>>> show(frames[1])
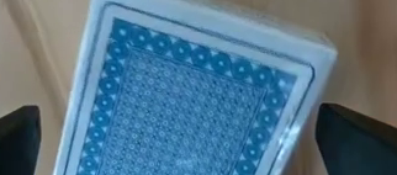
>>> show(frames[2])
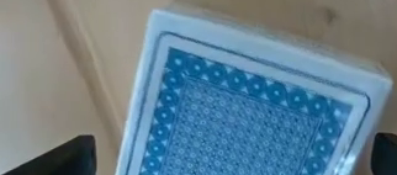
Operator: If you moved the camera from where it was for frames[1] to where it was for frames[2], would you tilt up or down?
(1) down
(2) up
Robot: 2
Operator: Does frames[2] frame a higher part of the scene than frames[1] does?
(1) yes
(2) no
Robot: 1
